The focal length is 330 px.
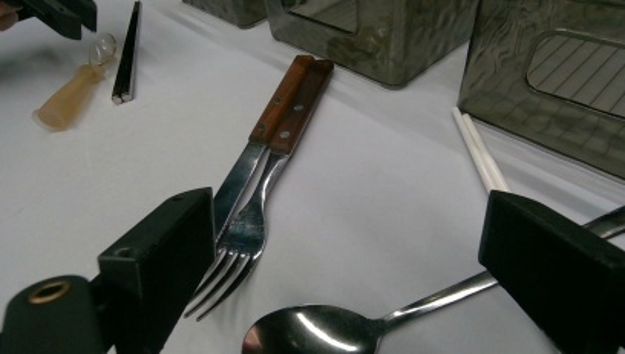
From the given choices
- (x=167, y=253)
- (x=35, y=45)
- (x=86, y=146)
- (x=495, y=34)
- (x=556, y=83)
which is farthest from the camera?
(x=35, y=45)

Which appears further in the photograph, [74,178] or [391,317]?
[74,178]

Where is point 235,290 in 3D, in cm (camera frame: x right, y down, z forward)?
(-3.5, 5.1, 14.9)

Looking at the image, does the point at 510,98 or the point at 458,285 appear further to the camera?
the point at 510,98

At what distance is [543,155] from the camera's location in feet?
0.581

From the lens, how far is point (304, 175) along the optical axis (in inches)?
7.50

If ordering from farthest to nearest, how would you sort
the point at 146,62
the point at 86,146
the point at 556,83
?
the point at 146,62
the point at 86,146
the point at 556,83

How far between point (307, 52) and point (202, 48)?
109mm

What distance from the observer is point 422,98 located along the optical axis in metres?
0.223

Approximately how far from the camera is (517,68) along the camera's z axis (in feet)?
0.548

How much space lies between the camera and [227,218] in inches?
6.71

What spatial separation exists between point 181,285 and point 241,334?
70 mm

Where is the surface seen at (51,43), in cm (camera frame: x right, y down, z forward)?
(-30.3, -15.5, 38.6)

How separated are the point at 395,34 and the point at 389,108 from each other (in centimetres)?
4.5

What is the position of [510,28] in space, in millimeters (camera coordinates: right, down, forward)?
(95, -71, 158)

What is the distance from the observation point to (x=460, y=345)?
0.399 feet

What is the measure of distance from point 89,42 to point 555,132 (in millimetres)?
444

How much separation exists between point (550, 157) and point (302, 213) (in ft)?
0.444

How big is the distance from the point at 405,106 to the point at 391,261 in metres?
0.114

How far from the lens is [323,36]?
0.255 metres

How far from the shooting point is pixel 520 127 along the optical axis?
7.22 inches

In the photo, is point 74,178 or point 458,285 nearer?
point 458,285

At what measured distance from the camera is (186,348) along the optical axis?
0.134 m
